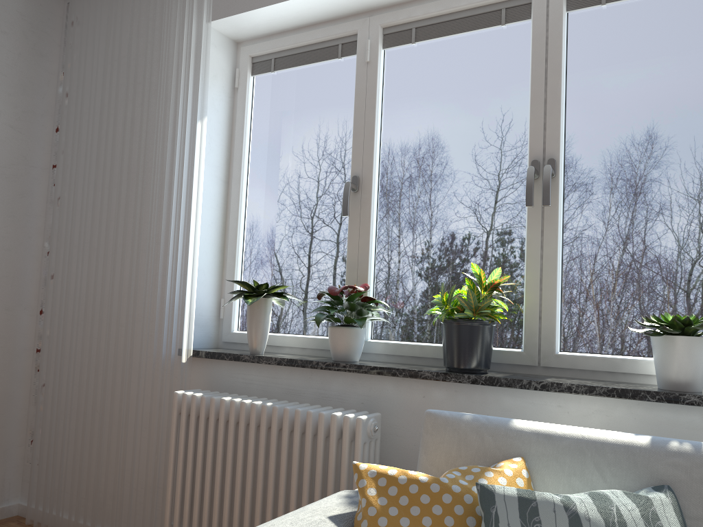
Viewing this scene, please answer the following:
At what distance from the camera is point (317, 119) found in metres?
2.78

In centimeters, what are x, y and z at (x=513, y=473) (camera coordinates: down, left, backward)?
(50, -40, -152)

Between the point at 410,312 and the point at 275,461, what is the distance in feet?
2.56

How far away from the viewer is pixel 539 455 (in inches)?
62.0

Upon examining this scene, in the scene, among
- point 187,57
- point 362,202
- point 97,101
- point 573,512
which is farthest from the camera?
point 97,101

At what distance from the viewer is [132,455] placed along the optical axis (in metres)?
2.70

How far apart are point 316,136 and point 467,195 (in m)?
0.79

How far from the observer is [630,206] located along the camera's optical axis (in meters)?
2.09

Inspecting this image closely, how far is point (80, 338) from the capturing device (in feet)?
9.74

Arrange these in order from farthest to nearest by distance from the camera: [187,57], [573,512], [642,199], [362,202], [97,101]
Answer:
[97,101] > [187,57] > [362,202] > [642,199] > [573,512]

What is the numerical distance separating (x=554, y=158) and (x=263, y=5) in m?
1.43

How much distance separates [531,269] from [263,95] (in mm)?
1566

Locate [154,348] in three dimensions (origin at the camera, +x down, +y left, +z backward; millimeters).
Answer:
(331, 870, -2694)

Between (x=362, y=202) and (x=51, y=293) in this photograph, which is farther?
(x=51, y=293)

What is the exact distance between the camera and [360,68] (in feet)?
8.68

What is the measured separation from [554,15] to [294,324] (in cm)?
163

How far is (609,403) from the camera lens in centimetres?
183

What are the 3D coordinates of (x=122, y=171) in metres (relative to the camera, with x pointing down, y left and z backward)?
(-0.49, 1.09, -2.90)

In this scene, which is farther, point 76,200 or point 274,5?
point 76,200

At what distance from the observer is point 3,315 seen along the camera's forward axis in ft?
10.2

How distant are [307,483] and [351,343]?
0.54 metres

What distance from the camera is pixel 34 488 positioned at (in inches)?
120

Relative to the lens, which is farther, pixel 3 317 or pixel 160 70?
pixel 3 317
